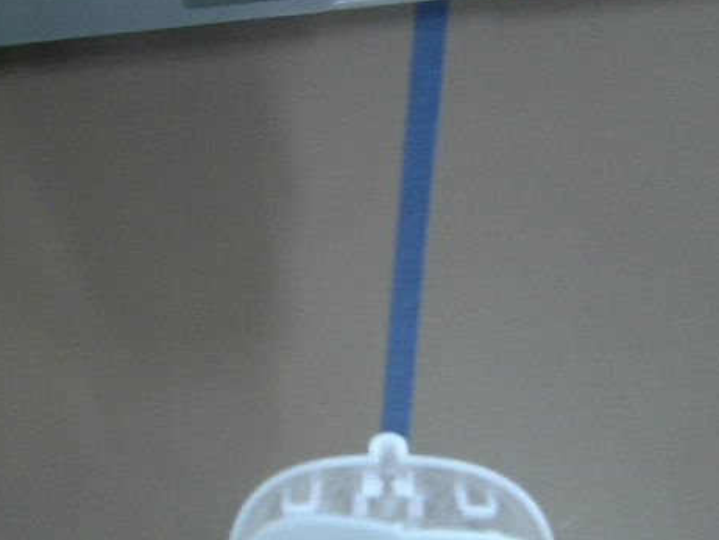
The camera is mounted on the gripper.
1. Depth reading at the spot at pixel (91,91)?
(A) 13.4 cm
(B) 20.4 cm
(B)
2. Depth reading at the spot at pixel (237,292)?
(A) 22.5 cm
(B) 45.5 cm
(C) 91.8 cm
(A)
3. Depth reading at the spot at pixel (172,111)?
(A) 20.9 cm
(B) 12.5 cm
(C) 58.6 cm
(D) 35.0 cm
(A)
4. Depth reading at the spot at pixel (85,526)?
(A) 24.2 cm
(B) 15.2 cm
(A)
